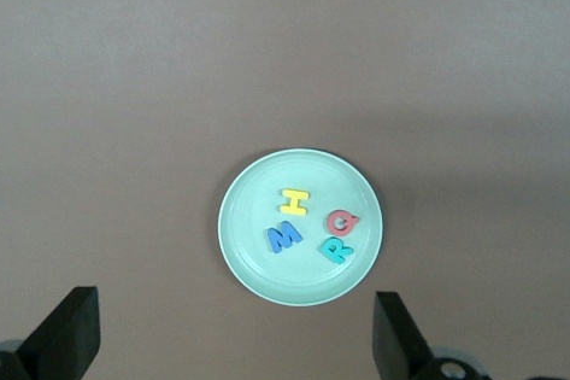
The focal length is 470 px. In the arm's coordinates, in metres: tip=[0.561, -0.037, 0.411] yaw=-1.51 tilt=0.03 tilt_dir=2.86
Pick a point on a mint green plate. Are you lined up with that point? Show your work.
Mint green plate: pixel (295, 276)
Going straight down, the gripper lands at: (261, 150)
Error right in the image ≈ 0.040 m
Error up in the image ≈ -0.164 m
Image right, in the arm's axes = (cos(yaw), sin(yaw)) = (cos(-1.51), sin(-1.51)) = (0.061, -0.998)
Image up, in the arm's axes = (-sin(yaw), cos(yaw)) = (0.998, 0.061)
Move = error right * image right + error up * image up = 0.040 * (0.061, -0.998) + (-0.164) * (0.998, 0.061) = (-0.161, -0.050) m
New position = tip + move = (0.561, -0.037) + (-0.161, -0.050) = (0.400, -0.087) m
Length of the move = sqrt((-0.161)^2 + (-0.050)^2) = 0.169 m
Lined up (within 0.02 m)? 0.169 >= 0.02, so no
